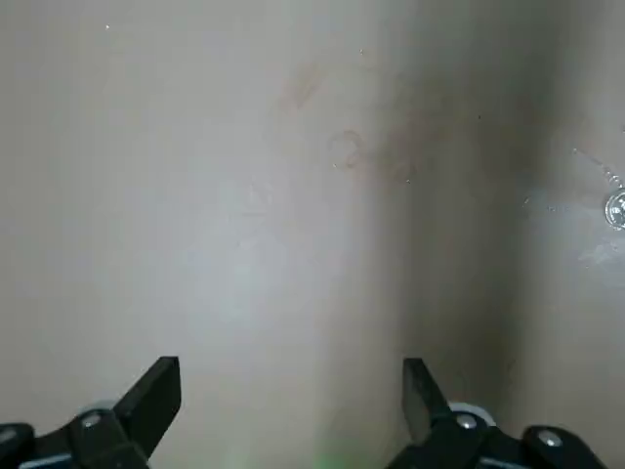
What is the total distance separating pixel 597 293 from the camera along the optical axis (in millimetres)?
594

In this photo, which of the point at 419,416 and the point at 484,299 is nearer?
the point at 419,416

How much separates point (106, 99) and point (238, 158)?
0.209 metres

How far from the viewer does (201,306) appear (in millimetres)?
613

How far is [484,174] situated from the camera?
1.832ft

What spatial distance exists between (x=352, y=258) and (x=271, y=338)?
0.616ft

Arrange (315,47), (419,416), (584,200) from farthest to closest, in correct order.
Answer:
1. (584,200)
2. (315,47)
3. (419,416)

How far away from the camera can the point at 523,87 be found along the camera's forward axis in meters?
0.531

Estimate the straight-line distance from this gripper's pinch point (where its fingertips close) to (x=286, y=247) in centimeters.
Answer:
43.6

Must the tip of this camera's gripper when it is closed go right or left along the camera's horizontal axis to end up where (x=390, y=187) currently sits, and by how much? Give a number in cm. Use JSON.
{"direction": "right", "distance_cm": 12.1}

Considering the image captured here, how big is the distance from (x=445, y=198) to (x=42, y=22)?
628mm

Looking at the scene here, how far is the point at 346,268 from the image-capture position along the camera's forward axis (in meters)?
0.594

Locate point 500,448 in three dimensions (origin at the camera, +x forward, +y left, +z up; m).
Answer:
(0.093, -0.046, -0.052)

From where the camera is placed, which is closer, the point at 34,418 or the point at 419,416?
the point at 419,416

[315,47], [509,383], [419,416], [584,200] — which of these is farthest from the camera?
[509,383]

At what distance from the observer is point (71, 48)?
53.3cm

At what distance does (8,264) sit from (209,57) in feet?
1.512

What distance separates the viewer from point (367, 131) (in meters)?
0.549

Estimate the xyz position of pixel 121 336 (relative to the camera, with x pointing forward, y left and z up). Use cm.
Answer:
(62.8, 32.1, -16.1)

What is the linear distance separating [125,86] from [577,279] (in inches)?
29.32

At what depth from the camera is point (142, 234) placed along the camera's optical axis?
59.0 cm

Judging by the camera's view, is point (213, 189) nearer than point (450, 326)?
Yes

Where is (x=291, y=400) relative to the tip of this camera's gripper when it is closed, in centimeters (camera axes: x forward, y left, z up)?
(49.0, 3.1, -22.3)

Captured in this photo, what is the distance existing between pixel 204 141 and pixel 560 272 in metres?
0.581

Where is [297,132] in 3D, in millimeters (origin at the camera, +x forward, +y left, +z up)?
(552, 25, 157)

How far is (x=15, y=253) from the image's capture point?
1.970ft

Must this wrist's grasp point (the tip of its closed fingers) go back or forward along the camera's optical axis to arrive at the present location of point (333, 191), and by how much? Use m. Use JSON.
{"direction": "forward", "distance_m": 0.413}
